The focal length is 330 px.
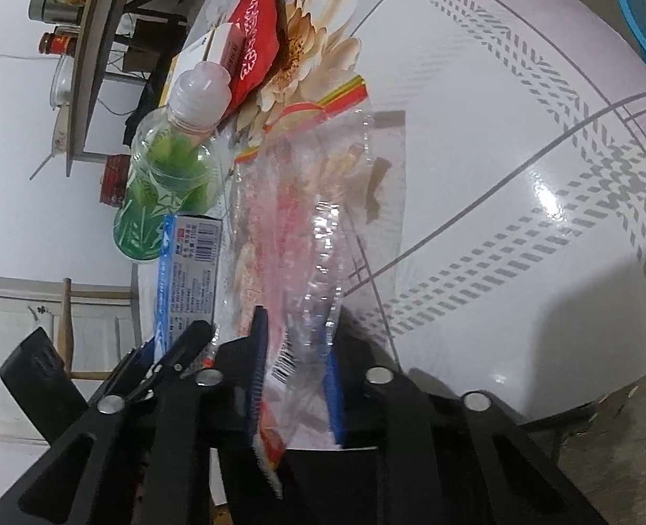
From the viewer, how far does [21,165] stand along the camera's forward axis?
1.17 m

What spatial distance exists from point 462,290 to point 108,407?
0.332ft

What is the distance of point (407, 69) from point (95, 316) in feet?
6.36

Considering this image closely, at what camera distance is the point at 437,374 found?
9.2 centimetres

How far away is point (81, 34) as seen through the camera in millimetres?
474

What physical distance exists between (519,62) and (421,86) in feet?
0.12

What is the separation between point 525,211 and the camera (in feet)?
0.24

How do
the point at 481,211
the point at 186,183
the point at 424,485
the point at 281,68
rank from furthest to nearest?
the point at 186,183, the point at 281,68, the point at 481,211, the point at 424,485

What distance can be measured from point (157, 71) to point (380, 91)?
1.18 m

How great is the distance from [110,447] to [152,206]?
230mm

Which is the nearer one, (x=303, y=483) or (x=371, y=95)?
(x=371, y=95)

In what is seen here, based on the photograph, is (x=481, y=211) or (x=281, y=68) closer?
(x=481, y=211)

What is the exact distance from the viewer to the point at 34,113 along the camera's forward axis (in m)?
1.26

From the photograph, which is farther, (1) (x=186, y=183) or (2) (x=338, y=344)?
(1) (x=186, y=183)

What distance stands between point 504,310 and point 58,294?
1853 mm

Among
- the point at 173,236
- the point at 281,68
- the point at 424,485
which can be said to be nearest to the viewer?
the point at 424,485

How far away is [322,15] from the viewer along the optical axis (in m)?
0.14

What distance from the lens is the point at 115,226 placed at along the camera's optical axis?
287 millimetres

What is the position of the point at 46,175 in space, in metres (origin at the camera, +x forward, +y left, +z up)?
(1.246, 1.506, 0.451)

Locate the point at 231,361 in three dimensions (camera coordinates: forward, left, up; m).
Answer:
(0.089, 0.026, -0.029)

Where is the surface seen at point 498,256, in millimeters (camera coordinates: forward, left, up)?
(79, -48, 1)

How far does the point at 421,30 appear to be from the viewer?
0.09 m

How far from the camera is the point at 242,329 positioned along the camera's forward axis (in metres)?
0.19
